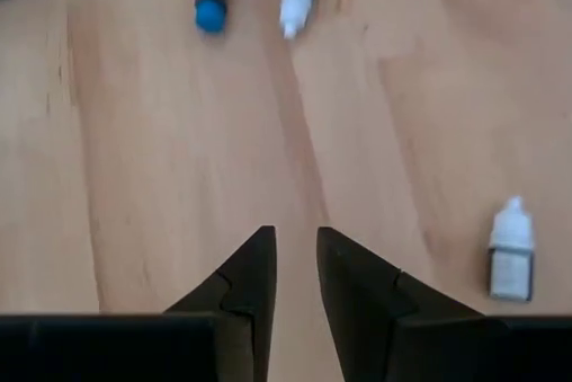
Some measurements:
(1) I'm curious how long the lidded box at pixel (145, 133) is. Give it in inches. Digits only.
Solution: not found
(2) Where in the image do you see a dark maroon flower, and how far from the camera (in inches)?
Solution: not visible
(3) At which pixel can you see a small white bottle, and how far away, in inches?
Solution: (510, 252), 6.6 in
